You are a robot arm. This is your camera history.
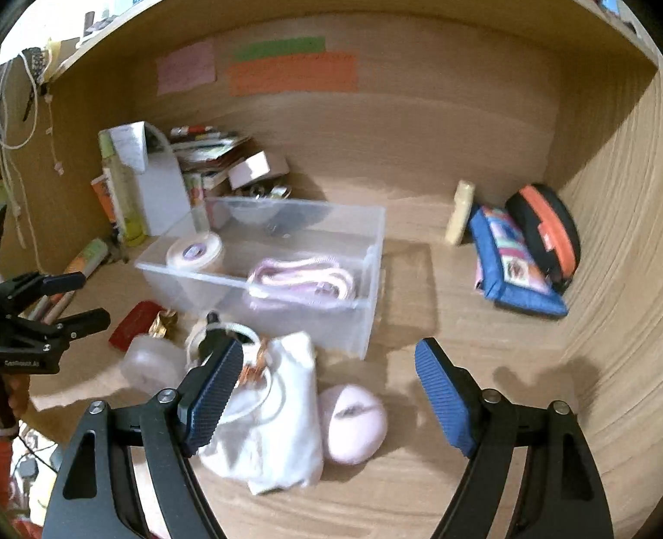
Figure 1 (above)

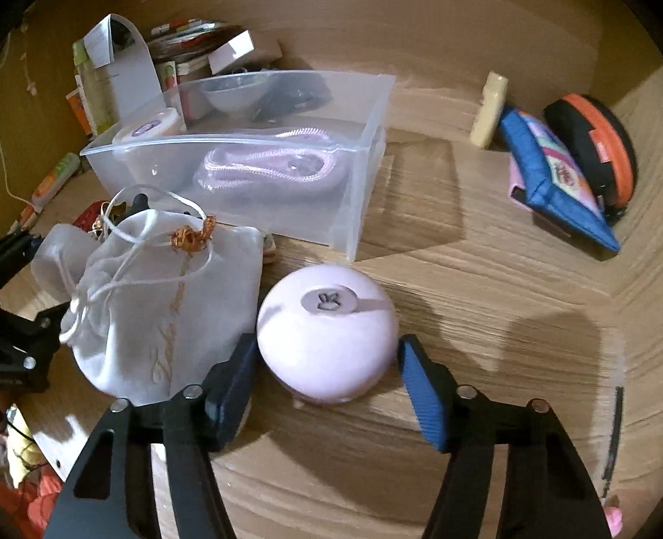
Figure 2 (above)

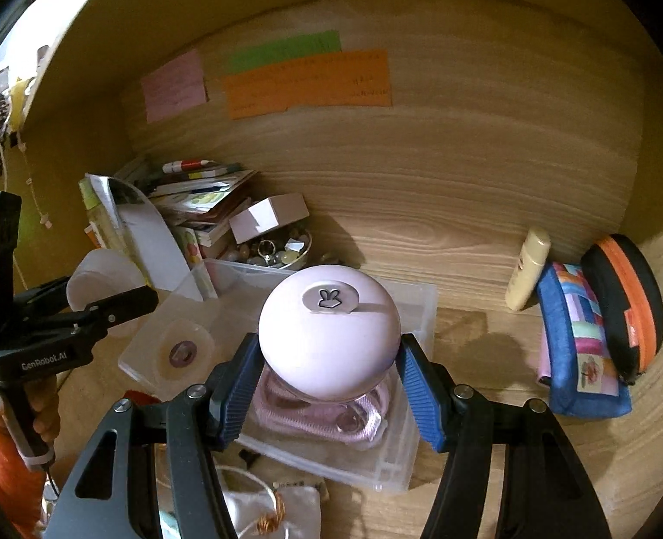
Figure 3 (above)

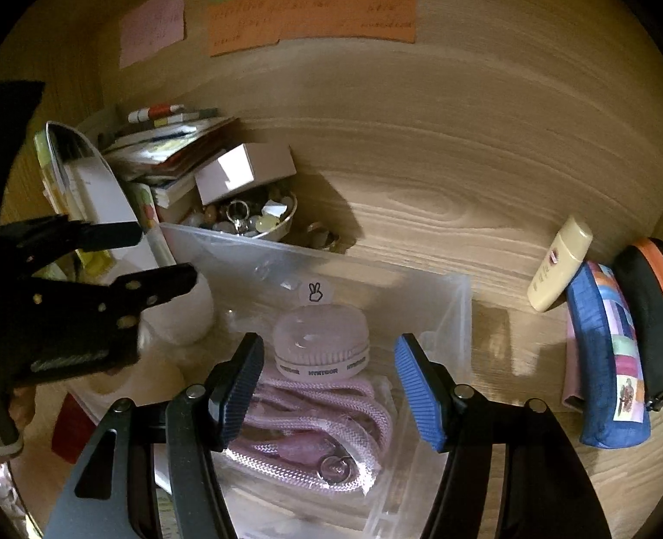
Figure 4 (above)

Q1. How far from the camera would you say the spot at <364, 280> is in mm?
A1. 170 millimetres

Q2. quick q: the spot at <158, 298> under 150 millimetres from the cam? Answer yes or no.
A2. Yes

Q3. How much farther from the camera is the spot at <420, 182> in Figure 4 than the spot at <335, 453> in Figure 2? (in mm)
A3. 130 millimetres

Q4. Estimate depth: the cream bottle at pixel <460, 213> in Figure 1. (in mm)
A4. 352 millimetres

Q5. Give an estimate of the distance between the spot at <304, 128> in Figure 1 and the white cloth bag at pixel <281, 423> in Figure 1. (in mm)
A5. 396 millimetres

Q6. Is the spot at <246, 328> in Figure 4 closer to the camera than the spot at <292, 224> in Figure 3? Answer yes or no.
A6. Yes

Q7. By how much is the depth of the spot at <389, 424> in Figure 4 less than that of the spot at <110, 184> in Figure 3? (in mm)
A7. 63 millimetres

